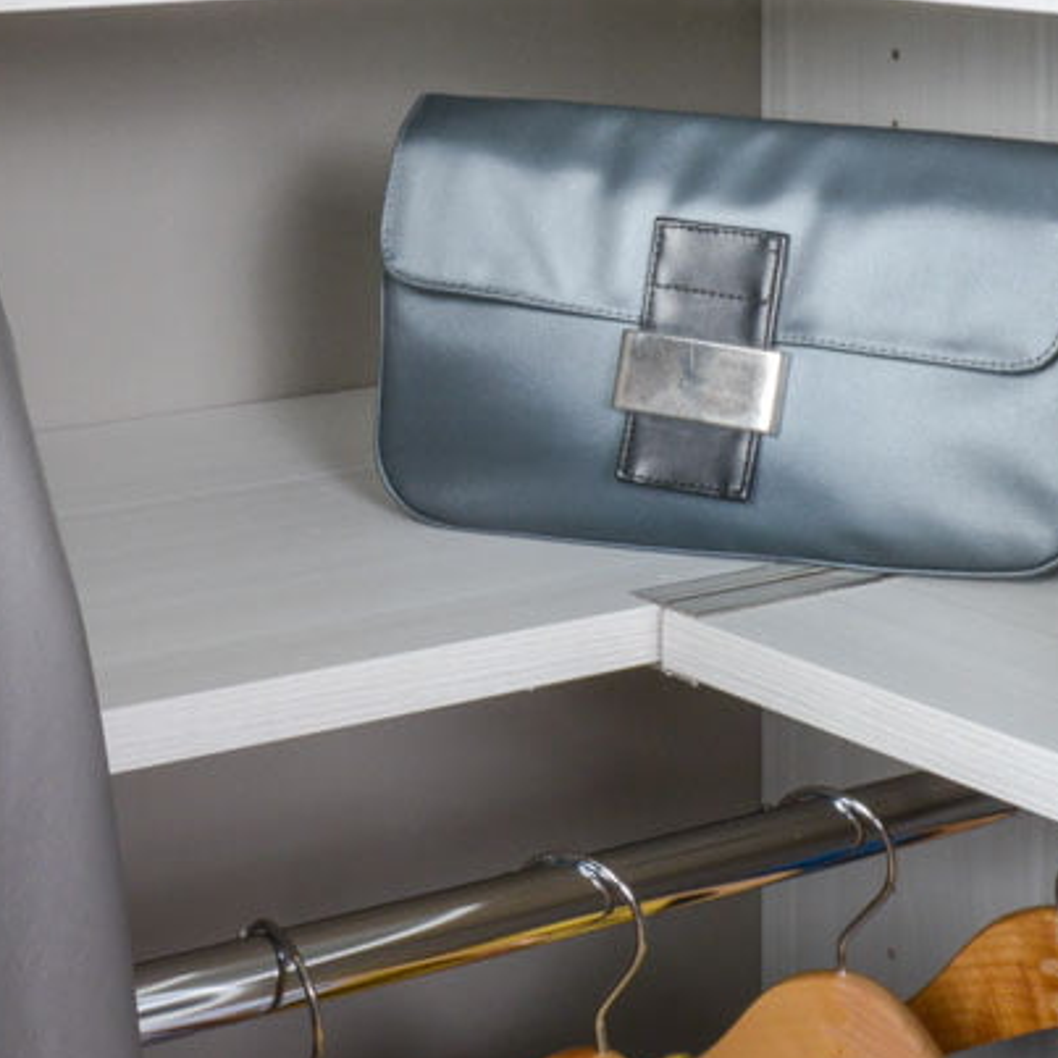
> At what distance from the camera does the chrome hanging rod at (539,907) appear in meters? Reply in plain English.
I'd estimate 1.56 metres.
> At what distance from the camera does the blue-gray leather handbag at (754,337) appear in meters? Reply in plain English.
1.57 metres from the camera.
